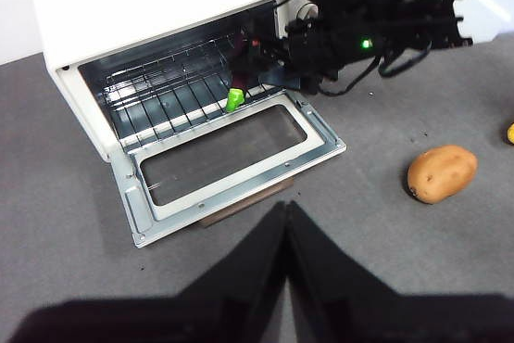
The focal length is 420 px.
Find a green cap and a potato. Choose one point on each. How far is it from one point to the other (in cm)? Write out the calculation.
Green cap: pixel (236, 95), depth ≈ 56.1 cm
Potato: pixel (440, 171), depth ≈ 52.1 cm
Gap in the image plane ≈ 27.5 cm
Depth gap = 56.1 − 52.1 = 4.0 cm
Distance = √(gap in the image plane² + depth gap²) = √(27.5² + 4.0²) = 27.8 cm
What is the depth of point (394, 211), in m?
0.548
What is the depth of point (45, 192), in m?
0.599
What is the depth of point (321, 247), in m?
0.098
